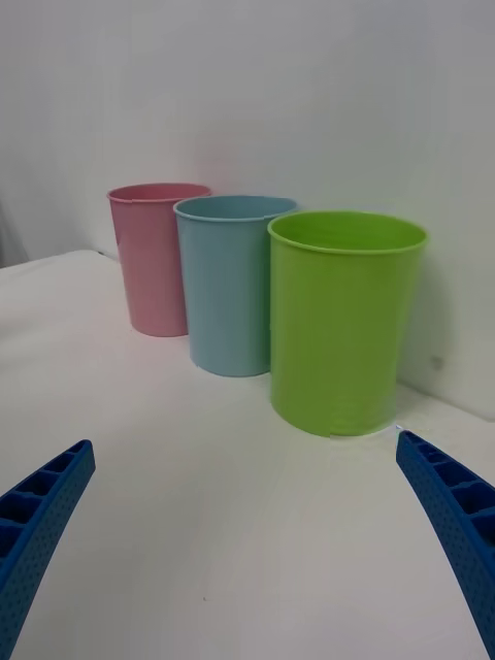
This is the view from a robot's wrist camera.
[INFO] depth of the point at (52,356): 62 cm
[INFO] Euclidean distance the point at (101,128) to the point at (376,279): 74 cm
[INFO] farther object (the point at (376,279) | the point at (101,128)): the point at (101,128)
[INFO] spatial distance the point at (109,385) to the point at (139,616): 31 cm
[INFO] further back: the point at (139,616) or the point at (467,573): the point at (139,616)
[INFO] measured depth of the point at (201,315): 54 cm
